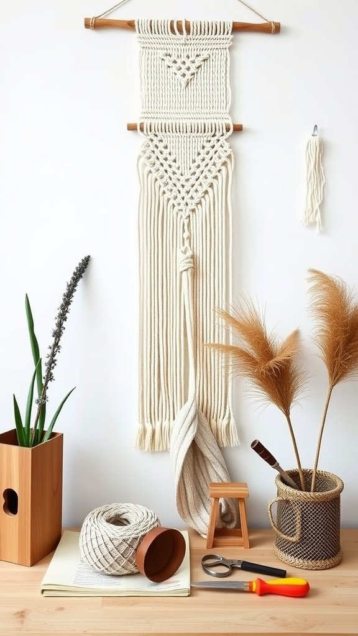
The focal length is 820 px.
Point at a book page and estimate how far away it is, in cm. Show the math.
Location: (101, 582)
Opposite edges: (46, 571), (189, 584)
Size in the image = sqrt((189 - 46)**2 + (584 - 571)**2) = 144 px
Real size ~ 24.1 cm
Distance = focal length * real size / size in the image = 820 * 24.1 / 144 = 137.2 cm
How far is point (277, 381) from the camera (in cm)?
148.6
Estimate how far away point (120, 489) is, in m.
1.616
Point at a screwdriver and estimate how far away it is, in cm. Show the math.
Location: (261, 586)
Opposite edges: (191, 583), (308, 587)
Size in the image = sqrt((308 - 191)**2 + (587 - 583)**2) = 117 px
Real size ~ 19.3 cm
Distance = focal length * real size / size in the image = 820 * 19.3 / 117 = 135.3 cm
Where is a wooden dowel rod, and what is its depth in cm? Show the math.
Location: (130, 25)
Opposite edges: (84, 22), (279, 27)
Size in the image = sqrt((279 - 84)**2 + (27 - 22)**2) = 195 px
Real size ~ 37.2 cm
Distance = focal length * real size / size in the image = 820 * 37.2 / 195 = 156.4 cm
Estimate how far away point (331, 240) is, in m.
1.612
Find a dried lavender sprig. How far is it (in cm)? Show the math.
Location: (59, 335)
Opposite edges: (31, 438), (84, 257)
Size in the image = sqrt((84 - 31)**2 + (438 - 257)**2) = 189 px
Real size ~ 34.6 cm
Distance = focal length * real size / size in the image = 820 * 34.6 / 189 = 150.1 cm
